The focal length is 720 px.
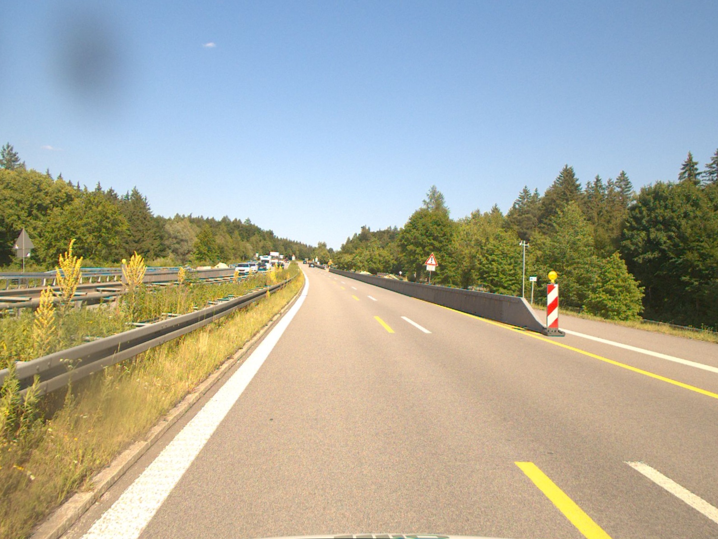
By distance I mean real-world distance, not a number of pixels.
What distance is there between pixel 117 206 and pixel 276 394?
206 feet

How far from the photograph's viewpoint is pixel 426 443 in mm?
6471

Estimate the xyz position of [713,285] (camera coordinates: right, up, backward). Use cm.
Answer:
(2629, -114, -5394)

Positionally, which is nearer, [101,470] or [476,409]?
[101,470]

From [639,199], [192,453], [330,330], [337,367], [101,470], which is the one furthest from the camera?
[639,199]

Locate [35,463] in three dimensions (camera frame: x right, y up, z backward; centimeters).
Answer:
(-211, -120, -471)

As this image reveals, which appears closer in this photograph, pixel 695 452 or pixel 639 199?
pixel 695 452

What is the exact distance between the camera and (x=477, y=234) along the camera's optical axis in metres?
60.1

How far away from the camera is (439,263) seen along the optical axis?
64.0 meters

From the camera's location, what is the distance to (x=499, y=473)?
5540 millimetres

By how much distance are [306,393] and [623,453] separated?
409 centimetres

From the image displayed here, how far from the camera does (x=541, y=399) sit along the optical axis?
8717 mm

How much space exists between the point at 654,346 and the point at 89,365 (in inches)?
462

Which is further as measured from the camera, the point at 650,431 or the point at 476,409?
the point at 476,409

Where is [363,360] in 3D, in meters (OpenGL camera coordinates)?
(0.08, -1.47, -12.38)

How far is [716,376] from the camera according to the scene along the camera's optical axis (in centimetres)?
1075

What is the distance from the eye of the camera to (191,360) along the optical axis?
31.2ft

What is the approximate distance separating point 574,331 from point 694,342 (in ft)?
10.5

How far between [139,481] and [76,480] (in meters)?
0.66

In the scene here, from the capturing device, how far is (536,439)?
665 centimetres

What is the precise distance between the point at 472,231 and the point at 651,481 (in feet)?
175

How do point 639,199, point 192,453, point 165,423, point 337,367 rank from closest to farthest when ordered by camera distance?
point 192,453 < point 165,423 < point 337,367 < point 639,199

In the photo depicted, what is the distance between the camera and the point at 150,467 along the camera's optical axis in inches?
218
